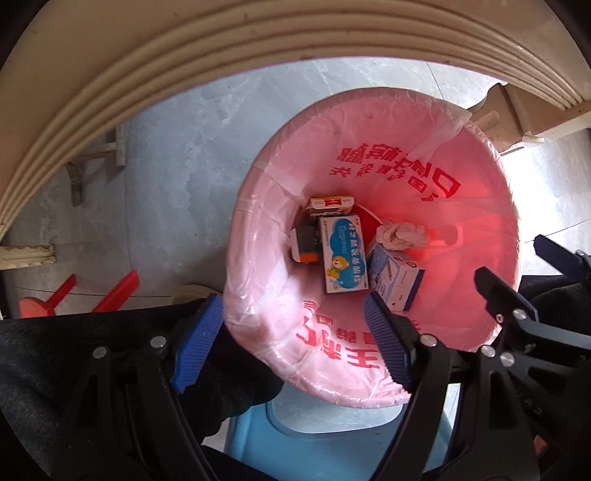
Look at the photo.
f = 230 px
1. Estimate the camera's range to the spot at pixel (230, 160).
Roughly 42.0 cm from the viewpoint.
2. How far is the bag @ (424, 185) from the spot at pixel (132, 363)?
~30.7 cm
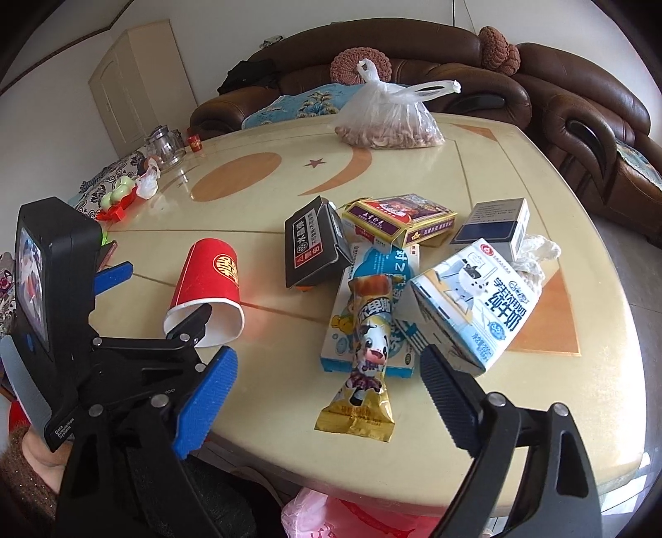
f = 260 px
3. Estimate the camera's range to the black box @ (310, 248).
Roughly 20.7 cm from the viewpoint.
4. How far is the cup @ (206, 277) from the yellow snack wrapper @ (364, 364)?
~14.0 cm
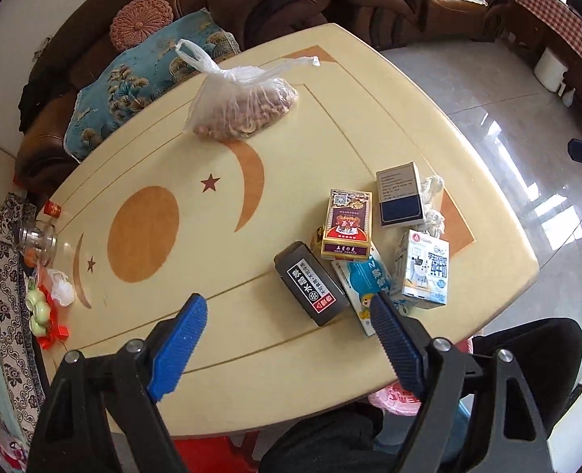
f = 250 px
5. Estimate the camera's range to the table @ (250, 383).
Roughly 31.1 cm from the viewpoint.
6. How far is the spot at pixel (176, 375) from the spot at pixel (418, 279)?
~26.0 cm
